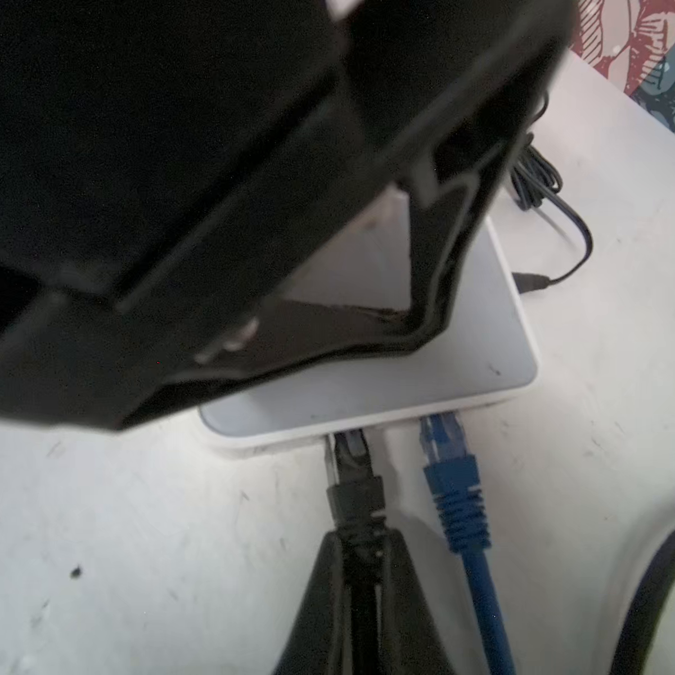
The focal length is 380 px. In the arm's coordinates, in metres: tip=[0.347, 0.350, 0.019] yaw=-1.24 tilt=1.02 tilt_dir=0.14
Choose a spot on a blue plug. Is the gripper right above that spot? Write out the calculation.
Blue plug: pixel (446, 449)
Going straight down, the gripper lands at: (358, 548)
Gap right in the image ≈ 0.025 m
Gap up in the image ≈ 0.023 m
Image right, in the arm's axes = (cos(yaw), sin(yaw)) = (cos(-1.24), sin(-1.24)) = (0.325, -0.946)
Image up, in the arm's axes = (-sin(yaw), cos(yaw)) = (0.946, 0.325)
Move = gap right * image right + gap up * image up = 0.025 * (0.325, -0.946) + 0.023 * (0.946, 0.325) = (0.030, -0.016) m
Target = tip + move = (0.347, 0.350) + (0.030, -0.016) = (0.377, 0.334) m
Length of the move = sqrt(0.030^2 + (-0.016)^2) = 0.034 m
Lined up (within 0.02 m)? 0.034 >= 0.02, so no
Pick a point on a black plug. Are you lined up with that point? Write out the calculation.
Black plug: pixel (353, 468)
Going straight down, the gripper lands at: (358, 548)
Gap right in the image ≈ -0.003 m
Gap up in the image ≈ 0.017 m
Image right, in the arm's axes = (cos(yaw), sin(yaw)) = (cos(-1.24), sin(-1.24)) = (0.325, -0.946)
Image up, in the arm's axes = (-sin(yaw), cos(yaw)) = (0.946, 0.325)
Move = gap right * image right + gap up * image up = -0.003 * (0.325, -0.946) + 0.017 * (0.946, 0.325) = (0.015, 0.008) m
Target = tip + move = (0.347, 0.350) + (0.015, 0.008) = (0.362, 0.358) m
Length of the move = sqrt(0.015^2 + 0.008^2) = 0.017 m
Lined up (within 0.02 m)? 0.017 < 0.02, so yes
